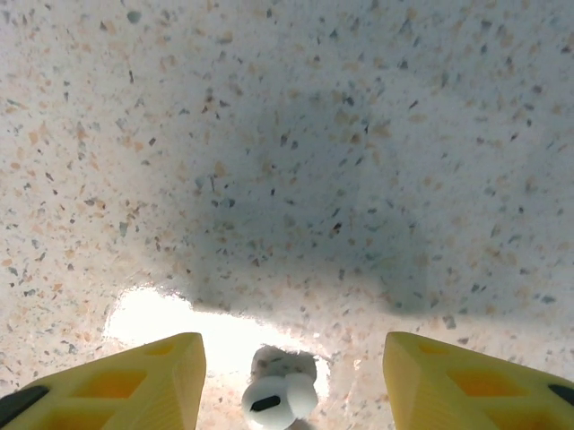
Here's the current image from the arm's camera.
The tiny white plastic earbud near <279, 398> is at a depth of 10.2 cm.
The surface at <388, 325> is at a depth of 10.6 cm.
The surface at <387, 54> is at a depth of 8.8 cm.
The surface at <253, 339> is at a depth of 10.9 cm.
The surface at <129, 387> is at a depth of 7.2 cm.
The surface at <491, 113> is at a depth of 9.0 cm.
